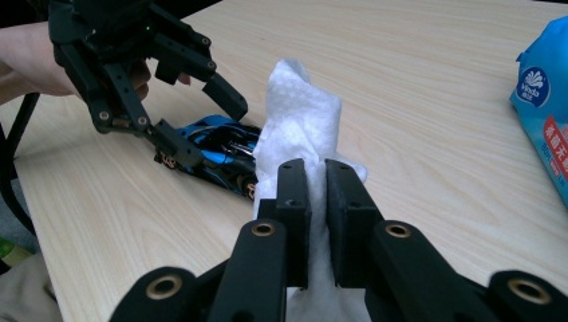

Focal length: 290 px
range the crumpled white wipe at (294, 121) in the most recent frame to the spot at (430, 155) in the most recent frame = 0.155 meters
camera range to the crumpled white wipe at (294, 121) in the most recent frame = 0.128 meters
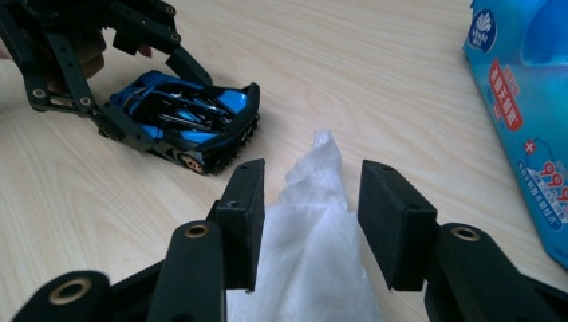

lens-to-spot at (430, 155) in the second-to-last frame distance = 0.233 meters
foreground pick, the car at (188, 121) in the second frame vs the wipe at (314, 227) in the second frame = the wipe
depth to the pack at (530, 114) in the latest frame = 0.155 meters
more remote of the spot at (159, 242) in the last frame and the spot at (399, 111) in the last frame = the spot at (399, 111) in the last frame
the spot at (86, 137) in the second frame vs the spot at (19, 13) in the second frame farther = the spot at (86, 137) in the second frame
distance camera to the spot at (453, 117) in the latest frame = 0.207 meters
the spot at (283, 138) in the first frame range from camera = 0.121 meters
